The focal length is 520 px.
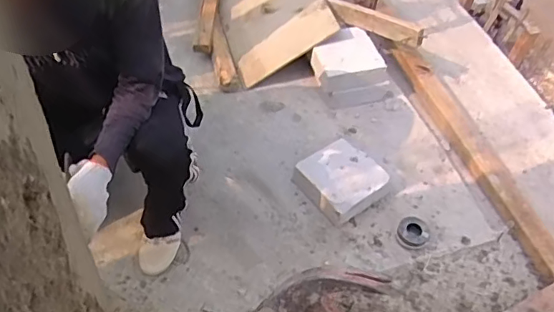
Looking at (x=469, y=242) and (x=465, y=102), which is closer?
(x=469, y=242)

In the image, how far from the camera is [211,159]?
1.612 m

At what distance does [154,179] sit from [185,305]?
13.72 inches

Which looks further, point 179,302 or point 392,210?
point 392,210

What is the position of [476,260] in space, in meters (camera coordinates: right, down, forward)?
(0.558, 0.294, 1.450)

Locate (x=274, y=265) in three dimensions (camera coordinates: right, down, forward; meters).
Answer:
(-0.007, 0.291, 1.382)

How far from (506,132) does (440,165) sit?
35.8 centimetres

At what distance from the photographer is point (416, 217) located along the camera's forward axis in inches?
57.85

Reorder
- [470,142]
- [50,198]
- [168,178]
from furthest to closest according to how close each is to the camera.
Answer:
[470,142] → [168,178] → [50,198]

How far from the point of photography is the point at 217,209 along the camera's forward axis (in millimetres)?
1491

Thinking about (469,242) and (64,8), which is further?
(469,242)

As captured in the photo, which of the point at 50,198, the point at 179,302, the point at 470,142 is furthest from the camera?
the point at 470,142

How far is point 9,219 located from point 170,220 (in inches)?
40.43

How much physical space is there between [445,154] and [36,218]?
1.431 meters

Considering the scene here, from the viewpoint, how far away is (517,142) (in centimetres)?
180.2

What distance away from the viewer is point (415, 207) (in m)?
1.528

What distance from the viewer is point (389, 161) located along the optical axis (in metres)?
1.642

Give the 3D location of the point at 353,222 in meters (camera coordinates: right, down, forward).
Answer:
(0.220, 0.189, 1.479)

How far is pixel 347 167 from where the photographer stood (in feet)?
4.927

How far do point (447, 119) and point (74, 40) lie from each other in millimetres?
1235

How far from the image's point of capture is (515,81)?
2005mm

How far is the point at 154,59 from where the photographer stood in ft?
3.409

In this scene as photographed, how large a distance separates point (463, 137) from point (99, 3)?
3.973ft
